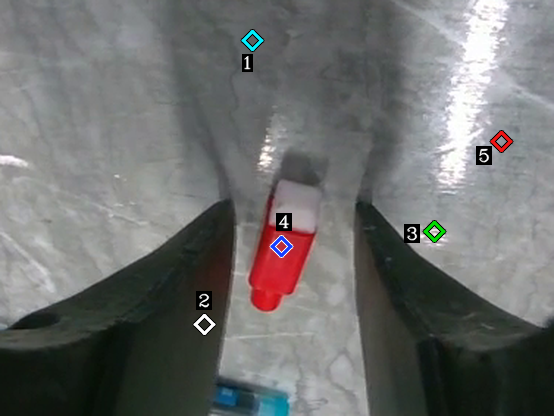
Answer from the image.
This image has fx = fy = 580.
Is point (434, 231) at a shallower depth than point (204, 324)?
No

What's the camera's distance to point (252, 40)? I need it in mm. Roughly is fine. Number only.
119

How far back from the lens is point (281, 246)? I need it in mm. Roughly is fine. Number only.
143

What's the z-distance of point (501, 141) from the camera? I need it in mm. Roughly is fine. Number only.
129

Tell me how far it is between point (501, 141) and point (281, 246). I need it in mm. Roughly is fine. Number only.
58

